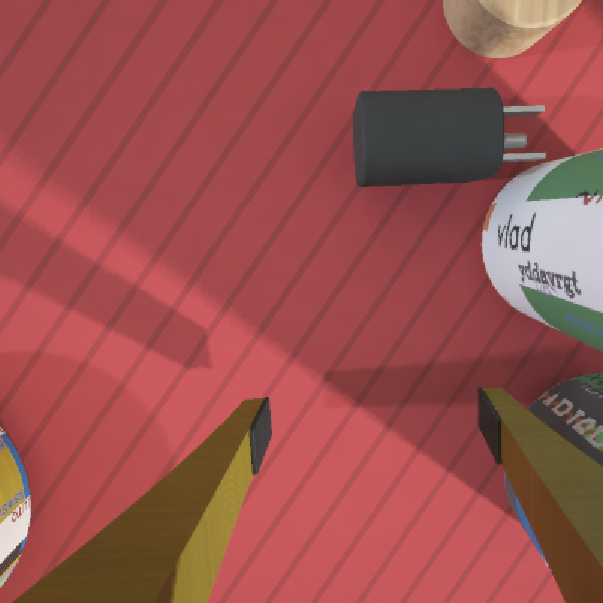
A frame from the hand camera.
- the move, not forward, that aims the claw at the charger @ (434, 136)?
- right 1.5 centimetres, up 7.8 centimetres
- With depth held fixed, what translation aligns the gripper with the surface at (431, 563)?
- right 2.1 centimetres, down 6.5 centimetres
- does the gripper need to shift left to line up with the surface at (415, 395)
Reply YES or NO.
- NO
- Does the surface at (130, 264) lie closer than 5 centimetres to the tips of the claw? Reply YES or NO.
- NO
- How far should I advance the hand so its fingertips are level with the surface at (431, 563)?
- 1.6 centimetres
